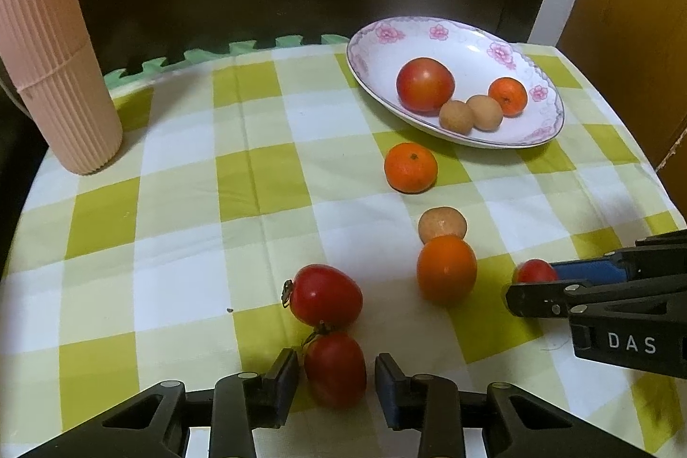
Question: The large tomato at pixel x=333, y=360: how wide in cm?
Answer: 2.5 centimeters

Question: I want to know how far the red tomato at pixel x=426, y=81 is from the camera. (Unit: cm)
Answer: 21.5 centimeters

Question: How far does the red fruit at pixel x=534, y=270 lie from the point of view of this shot in cm?
Answer: 17.9 centimeters

Question: What's the distance between the red tomato at pixel x=426, y=81 and the large tomato at pixel x=333, y=360 in cm?
Answer: 19.6 centimeters

